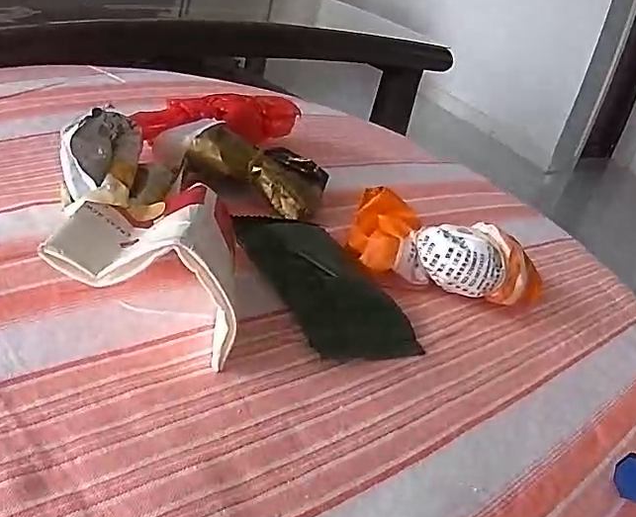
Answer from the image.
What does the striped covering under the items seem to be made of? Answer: Woven fabric
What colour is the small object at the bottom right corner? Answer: Blue
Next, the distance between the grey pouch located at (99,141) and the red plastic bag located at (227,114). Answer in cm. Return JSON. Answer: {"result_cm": 10.6}
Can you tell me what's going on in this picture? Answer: Several crumpled wrappers and packets lie on a table covered with a striped cloth, with a dark chair back behind it.
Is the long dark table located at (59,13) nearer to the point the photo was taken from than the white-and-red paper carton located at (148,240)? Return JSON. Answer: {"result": false}
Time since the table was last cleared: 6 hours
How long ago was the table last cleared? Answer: The table was last cleared 6 hours ago.
